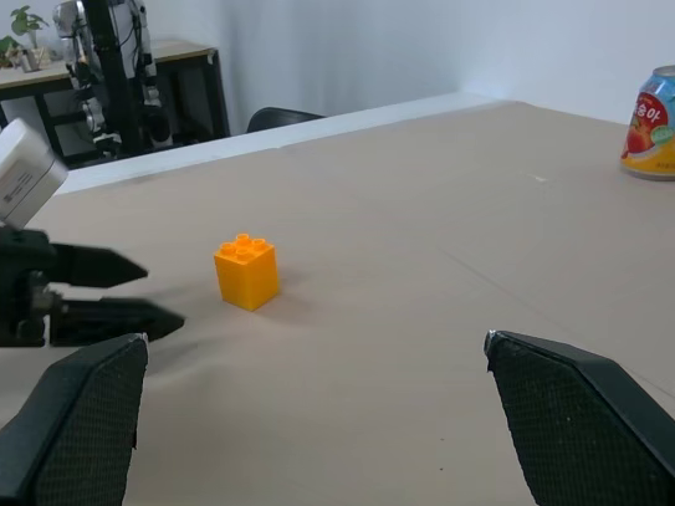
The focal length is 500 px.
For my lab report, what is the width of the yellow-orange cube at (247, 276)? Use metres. 0.040 m
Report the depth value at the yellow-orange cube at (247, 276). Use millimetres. 320 mm
